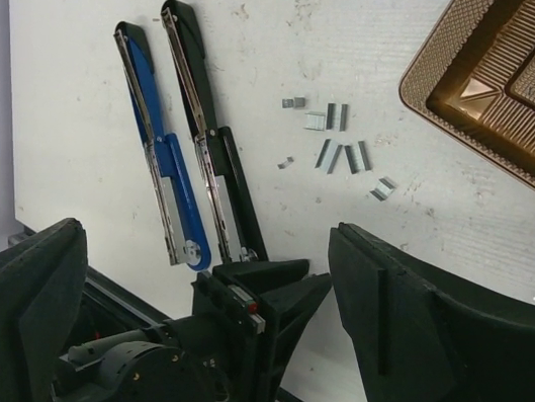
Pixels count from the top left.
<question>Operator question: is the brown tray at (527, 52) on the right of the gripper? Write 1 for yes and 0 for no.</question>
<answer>1</answer>
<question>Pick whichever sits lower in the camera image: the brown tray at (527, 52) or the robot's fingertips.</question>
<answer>the robot's fingertips</answer>
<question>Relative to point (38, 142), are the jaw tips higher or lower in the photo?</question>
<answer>lower</answer>
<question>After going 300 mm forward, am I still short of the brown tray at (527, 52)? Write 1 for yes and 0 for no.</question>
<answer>0</answer>
